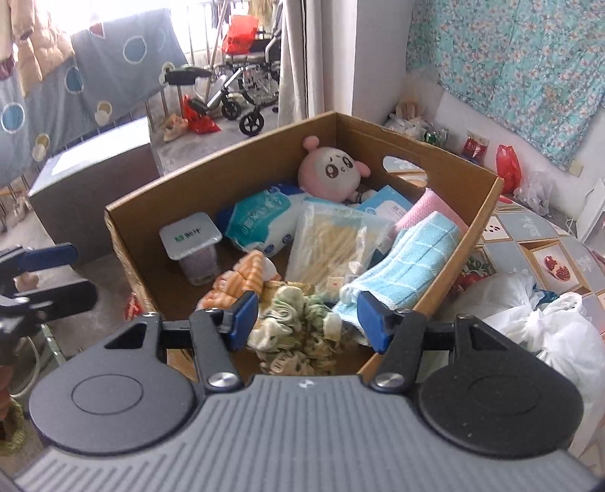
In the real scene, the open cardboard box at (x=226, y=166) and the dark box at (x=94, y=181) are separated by 33 inches, point to point.
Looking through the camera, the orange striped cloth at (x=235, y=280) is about 11 inches away.
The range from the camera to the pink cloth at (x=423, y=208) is 14 inches.
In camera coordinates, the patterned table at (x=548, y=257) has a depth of 14 inches.
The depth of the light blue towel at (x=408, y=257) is 11 inches.
